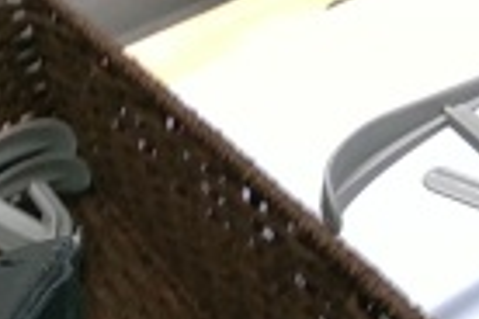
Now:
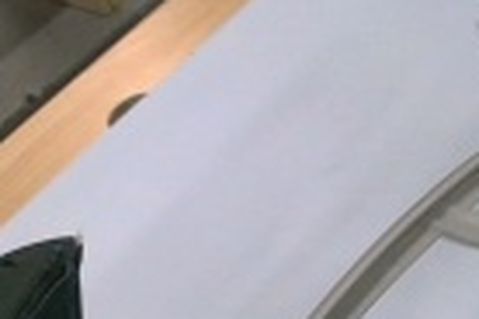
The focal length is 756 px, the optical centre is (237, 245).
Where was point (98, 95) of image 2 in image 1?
out of view
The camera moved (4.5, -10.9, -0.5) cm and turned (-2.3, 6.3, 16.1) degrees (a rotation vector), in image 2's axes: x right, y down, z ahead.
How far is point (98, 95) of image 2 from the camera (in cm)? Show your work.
In image 1: out of view, so can't triangulate
Depth by eye ~ 58.6 cm
